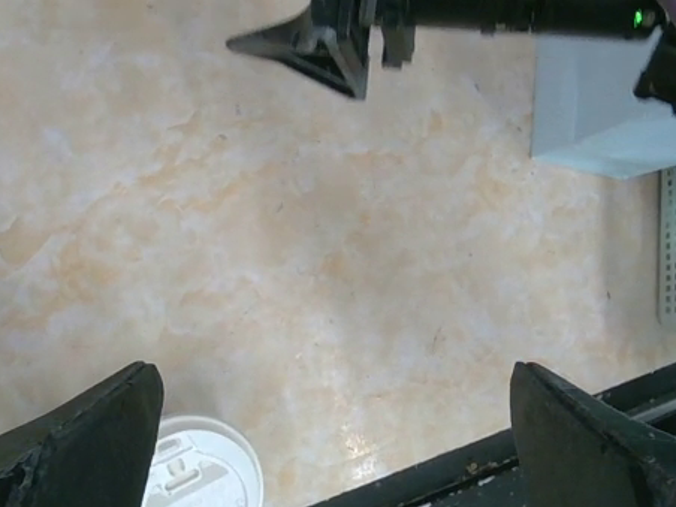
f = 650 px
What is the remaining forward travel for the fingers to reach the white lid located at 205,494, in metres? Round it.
The white lid located at 205,494 lies ahead of the gripper tips, along the gripper axis, by 0.07 m.
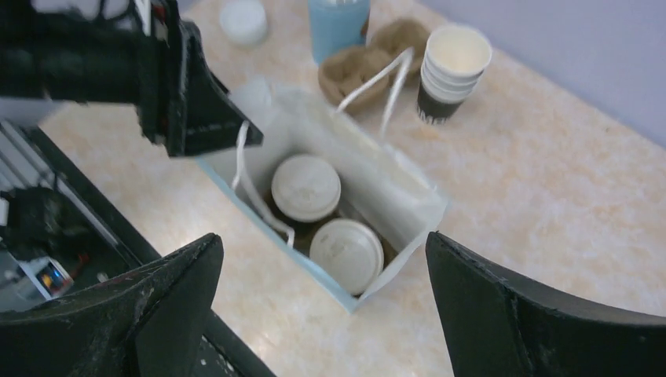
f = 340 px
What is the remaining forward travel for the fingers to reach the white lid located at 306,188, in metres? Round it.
The white lid located at 306,188 lies ahead of the gripper tips, along the gripper axis, by 0.20 m.
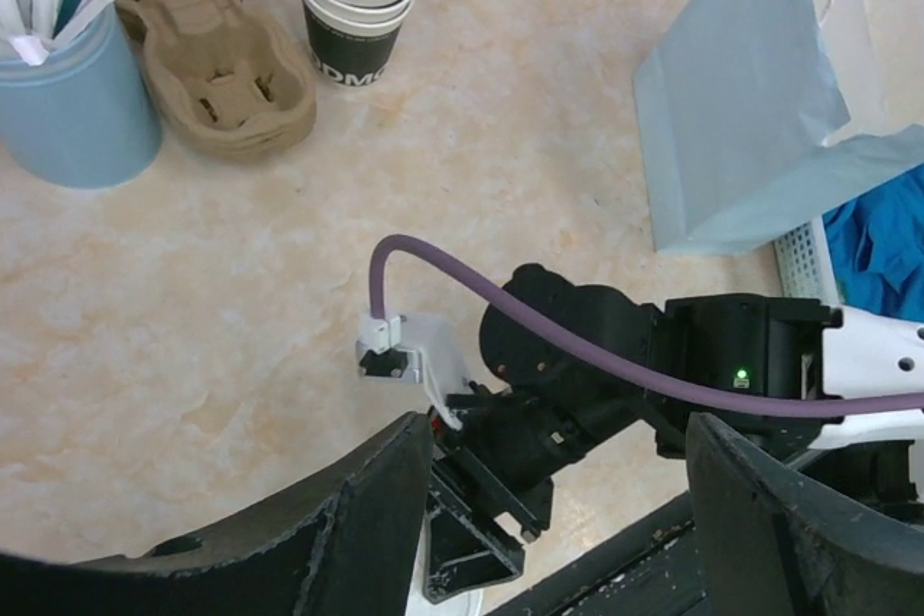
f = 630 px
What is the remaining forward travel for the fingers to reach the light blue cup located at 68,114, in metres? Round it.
The light blue cup located at 68,114 lies ahead of the gripper tips, along the gripper axis, by 0.29 m.
